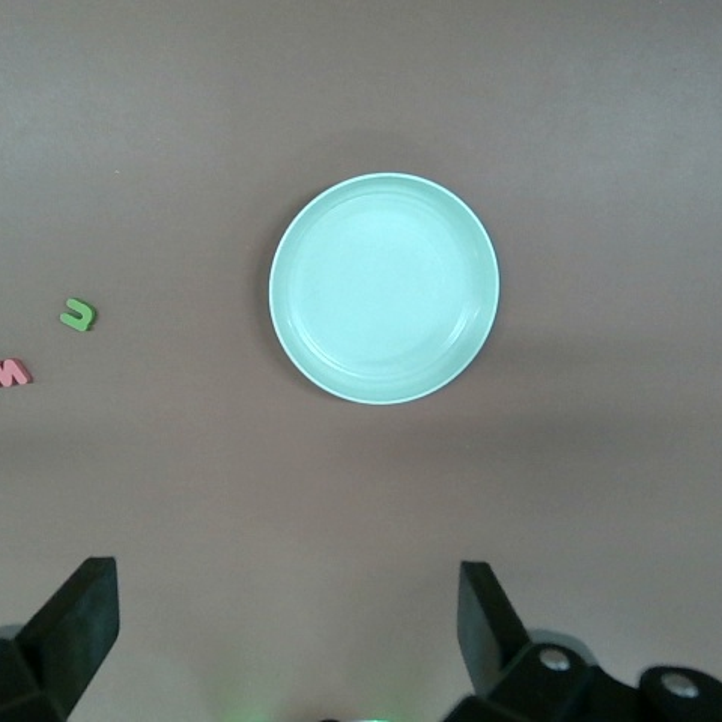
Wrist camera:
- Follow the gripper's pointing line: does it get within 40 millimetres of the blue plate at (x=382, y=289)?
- No
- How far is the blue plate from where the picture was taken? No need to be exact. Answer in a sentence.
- The camera's distance to the blue plate comes out to 517 millimetres.
